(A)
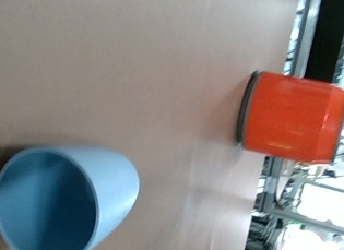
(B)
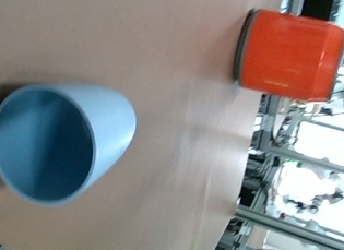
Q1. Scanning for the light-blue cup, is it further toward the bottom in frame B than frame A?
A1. No.

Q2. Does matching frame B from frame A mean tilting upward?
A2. No.

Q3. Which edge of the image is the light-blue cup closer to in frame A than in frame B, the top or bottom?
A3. Bottom.

